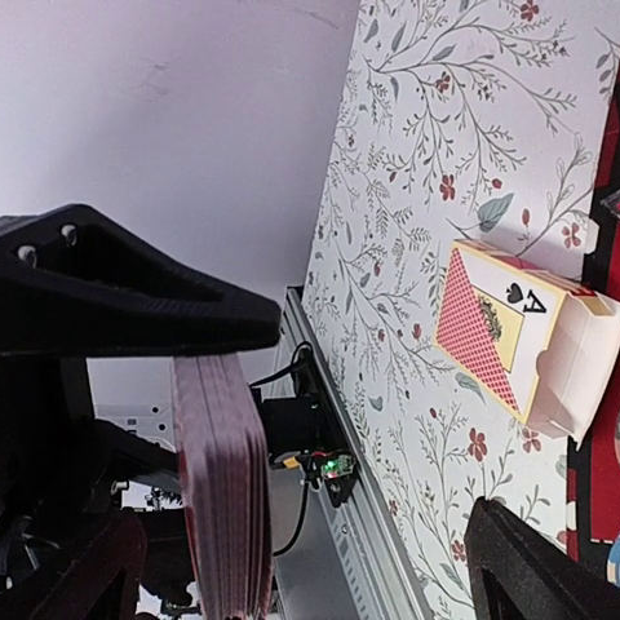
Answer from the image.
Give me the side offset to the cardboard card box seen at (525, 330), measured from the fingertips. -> right: 9.9 centimetres
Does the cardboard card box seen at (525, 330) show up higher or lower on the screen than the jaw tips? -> higher
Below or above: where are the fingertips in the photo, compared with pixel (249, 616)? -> above
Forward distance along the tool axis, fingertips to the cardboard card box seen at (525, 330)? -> 9.1 centimetres
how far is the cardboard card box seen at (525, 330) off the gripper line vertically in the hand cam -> up: 0.4 centimetres
